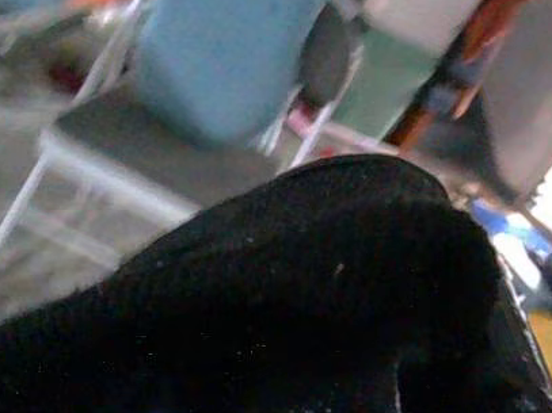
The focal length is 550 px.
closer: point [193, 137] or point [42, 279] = point [193, 137]
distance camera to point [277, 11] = 1.019 meters
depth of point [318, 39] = 1.055 meters
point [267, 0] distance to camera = 1.014 meters
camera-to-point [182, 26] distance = 0.995 meters
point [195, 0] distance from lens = 0.993 meters
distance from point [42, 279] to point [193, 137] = 0.478 meters
